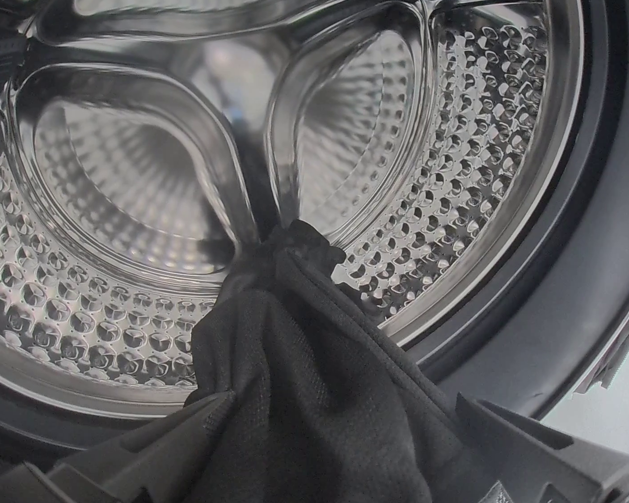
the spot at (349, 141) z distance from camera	27.5 centimetres.
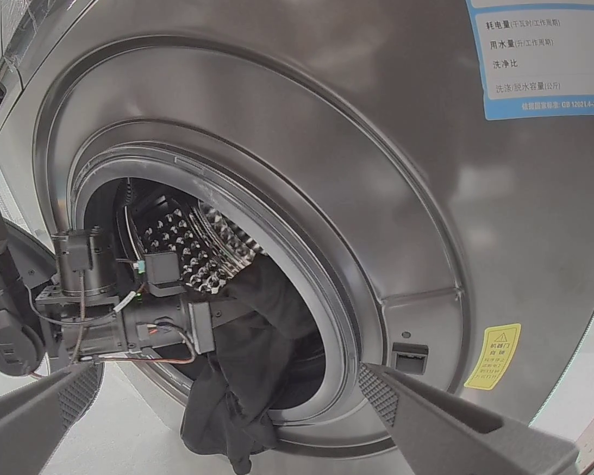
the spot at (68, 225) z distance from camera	25.7 centimetres.
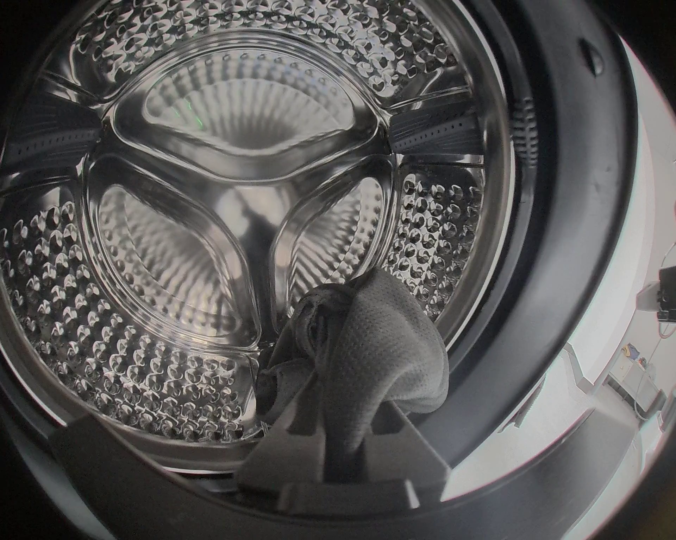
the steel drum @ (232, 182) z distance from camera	18.1 centimetres.
